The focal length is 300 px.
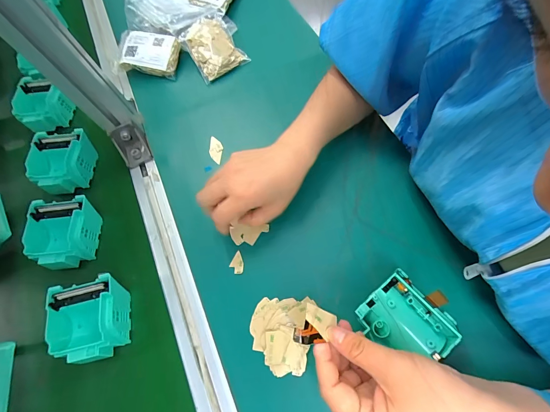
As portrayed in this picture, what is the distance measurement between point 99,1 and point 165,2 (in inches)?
8.31

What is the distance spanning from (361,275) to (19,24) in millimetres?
407

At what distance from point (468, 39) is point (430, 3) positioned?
61 millimetres

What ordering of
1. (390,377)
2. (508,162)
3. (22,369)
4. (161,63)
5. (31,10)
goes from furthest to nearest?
1. (161,63)
2. (22,369)
3. (31,10)
4. (508,162)
5. (390,377)

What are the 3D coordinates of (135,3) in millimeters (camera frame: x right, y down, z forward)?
(-218, -318, 468)

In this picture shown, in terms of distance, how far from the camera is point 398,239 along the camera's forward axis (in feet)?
1.11

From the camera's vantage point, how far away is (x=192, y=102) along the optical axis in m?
0.46

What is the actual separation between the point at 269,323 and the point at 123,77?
17.21 inches

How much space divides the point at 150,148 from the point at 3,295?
0.26m

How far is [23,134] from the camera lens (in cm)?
48.5

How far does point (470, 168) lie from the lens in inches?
9.44

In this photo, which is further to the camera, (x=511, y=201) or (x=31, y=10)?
(x=31, y=10)

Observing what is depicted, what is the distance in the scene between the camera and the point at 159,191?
15.58 inches

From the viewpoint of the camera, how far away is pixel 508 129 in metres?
0.21

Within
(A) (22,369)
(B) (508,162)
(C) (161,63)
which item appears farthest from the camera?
(C) (161,63)

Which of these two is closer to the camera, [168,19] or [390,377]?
[390,377]

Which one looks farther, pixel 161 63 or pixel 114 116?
pixel 161 63

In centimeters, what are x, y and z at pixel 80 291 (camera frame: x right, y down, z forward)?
(-21.4, 9.4, 32.8)

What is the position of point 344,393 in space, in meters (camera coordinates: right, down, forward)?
(0.045, 0.123, 0.195)

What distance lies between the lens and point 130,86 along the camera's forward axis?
1.529 ft

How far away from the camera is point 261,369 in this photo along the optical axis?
29.9 centimetres

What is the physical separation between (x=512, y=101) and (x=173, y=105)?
0.41 metres

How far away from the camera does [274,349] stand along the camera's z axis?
0.30m
